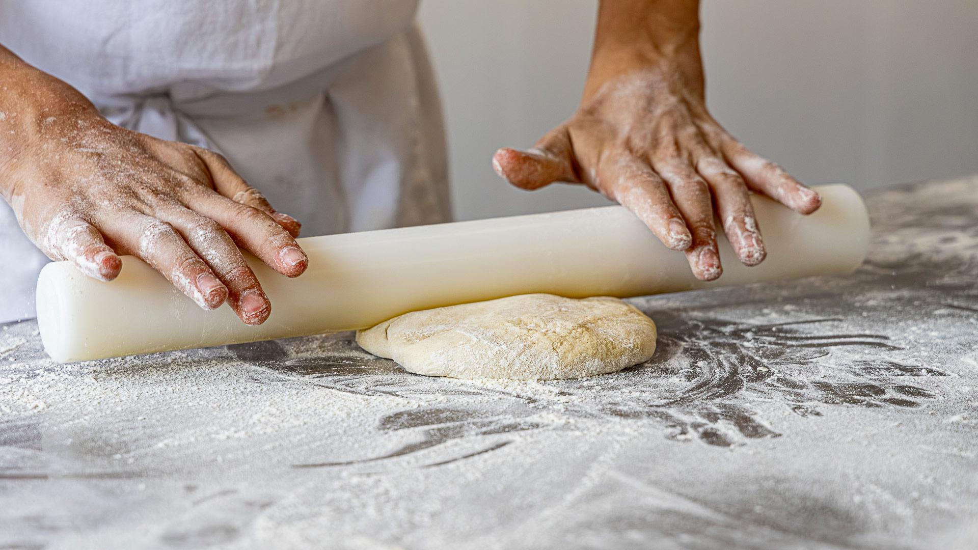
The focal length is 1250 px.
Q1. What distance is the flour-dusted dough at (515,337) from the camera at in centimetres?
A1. 67.7 centimeters

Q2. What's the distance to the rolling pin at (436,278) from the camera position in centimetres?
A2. 73.6 centimeters

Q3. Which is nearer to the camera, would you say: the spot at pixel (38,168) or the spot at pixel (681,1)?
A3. the spot at pixel (38,168)

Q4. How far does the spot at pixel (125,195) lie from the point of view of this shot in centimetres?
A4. 68.8 centimeters

